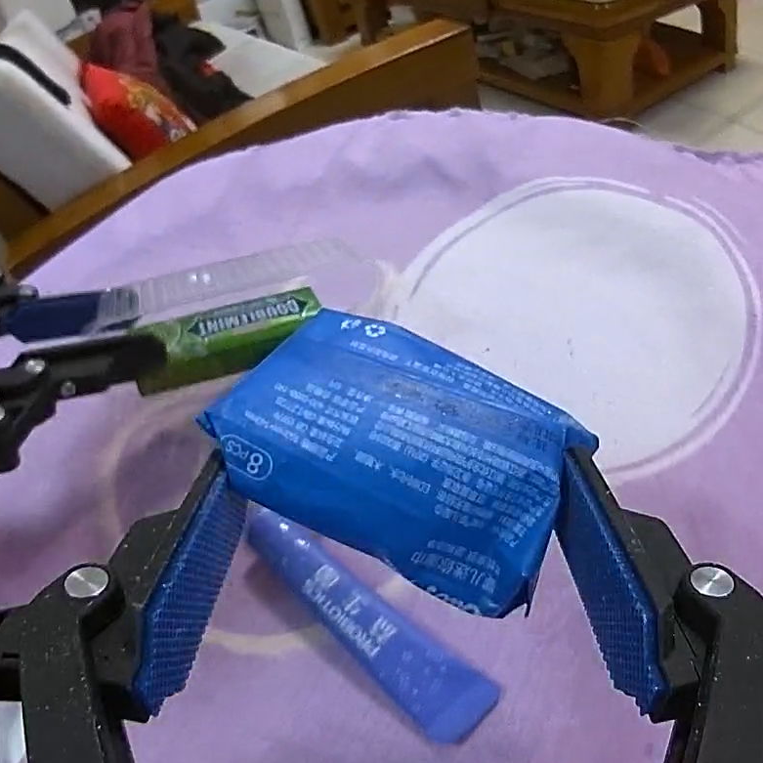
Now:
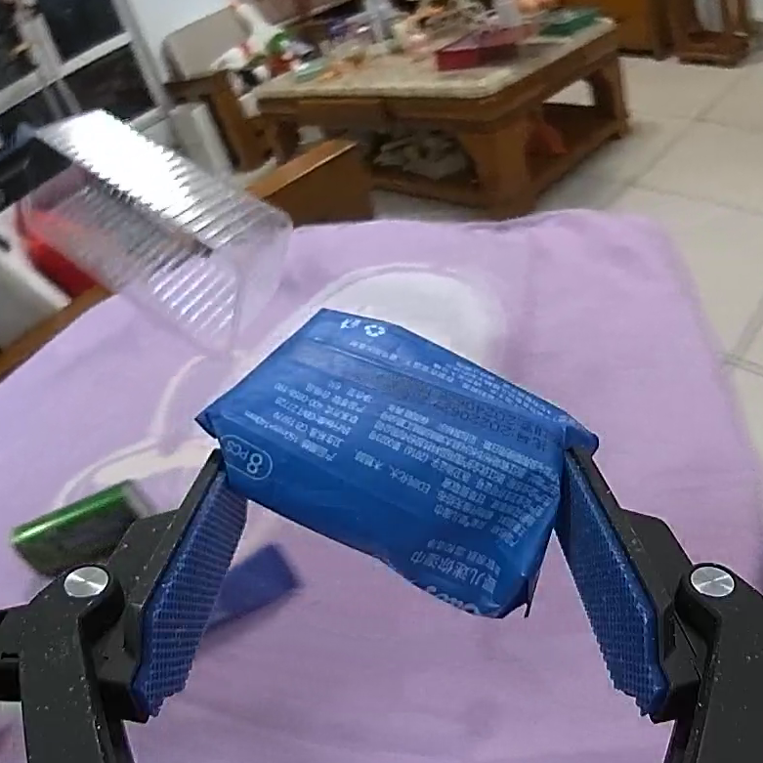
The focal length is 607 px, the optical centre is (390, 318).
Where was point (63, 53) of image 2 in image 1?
out of view
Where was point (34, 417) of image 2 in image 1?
hidden
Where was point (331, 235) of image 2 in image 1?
[475, 127]
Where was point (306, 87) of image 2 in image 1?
out of view
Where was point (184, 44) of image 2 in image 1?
out of view
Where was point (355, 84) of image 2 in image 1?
out of view
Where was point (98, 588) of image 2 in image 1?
on the gripper
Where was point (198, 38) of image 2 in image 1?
out of view
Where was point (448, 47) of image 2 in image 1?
out of view
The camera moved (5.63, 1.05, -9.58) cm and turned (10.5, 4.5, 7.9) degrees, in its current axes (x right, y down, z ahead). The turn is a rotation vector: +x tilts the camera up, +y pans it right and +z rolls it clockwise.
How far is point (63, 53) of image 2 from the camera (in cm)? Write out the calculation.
Match in image 1: out of view, so can't triangulate
Depth ≈ 284.5 cm
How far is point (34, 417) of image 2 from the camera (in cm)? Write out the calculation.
Match in image 1: hidden, so can't triangulate
Depth ≈ 40.9 cm
